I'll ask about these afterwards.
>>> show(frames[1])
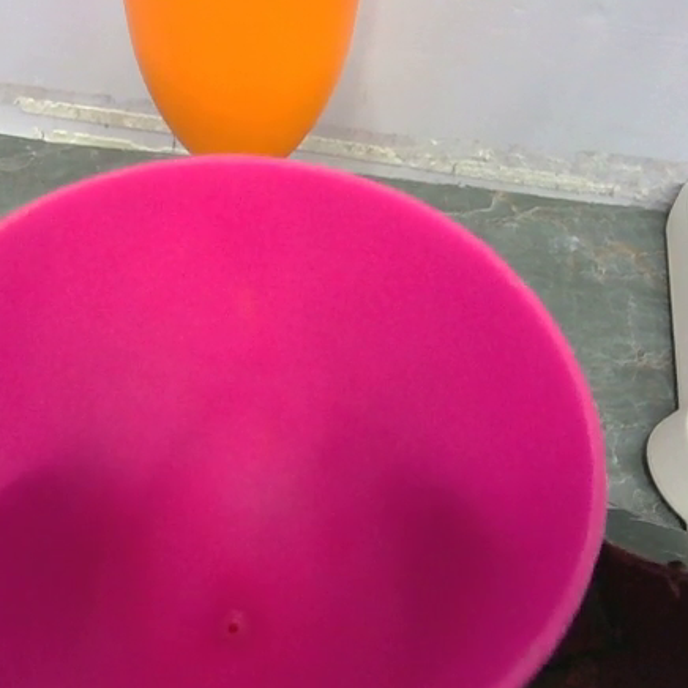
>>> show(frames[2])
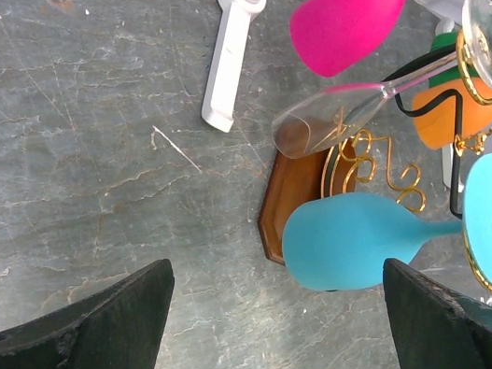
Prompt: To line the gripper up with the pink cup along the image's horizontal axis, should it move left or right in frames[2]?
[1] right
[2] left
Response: 1

